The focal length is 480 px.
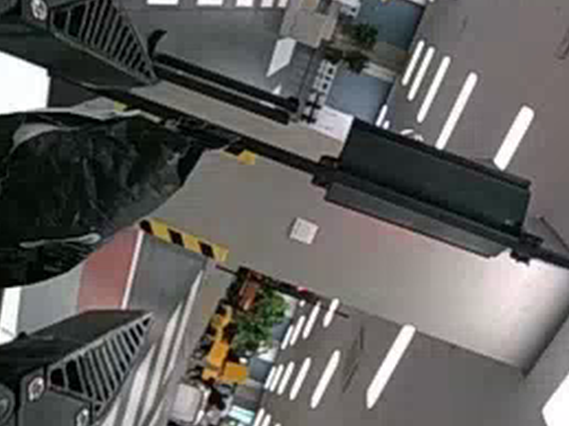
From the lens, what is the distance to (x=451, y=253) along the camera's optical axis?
2391 millimetres

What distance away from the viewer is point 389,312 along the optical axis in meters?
2.572

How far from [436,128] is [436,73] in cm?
132.1

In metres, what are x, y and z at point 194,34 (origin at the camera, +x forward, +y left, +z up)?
(3.061, 0.574, 1.153)

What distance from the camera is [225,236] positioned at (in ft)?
8.439

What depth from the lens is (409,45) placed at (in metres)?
9.100

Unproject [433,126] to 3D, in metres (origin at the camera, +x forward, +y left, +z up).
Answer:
(6.454, -2.083, 1.209)

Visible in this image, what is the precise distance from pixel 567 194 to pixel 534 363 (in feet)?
3.634

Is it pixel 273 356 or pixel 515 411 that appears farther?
pixel 273 356

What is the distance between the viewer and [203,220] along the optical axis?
2.558 m

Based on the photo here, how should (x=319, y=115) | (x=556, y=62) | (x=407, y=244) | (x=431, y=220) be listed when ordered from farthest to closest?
(x=319, y=115)
(x=556, y=62)
(x=407, y=244)
(x=431, y=220)

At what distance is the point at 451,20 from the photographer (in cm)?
722.3

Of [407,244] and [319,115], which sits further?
[319,115]

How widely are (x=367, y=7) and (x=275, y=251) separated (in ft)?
25.758

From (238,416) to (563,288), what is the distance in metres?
6.864

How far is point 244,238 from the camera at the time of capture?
8.391 feet

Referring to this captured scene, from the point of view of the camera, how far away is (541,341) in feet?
8.145
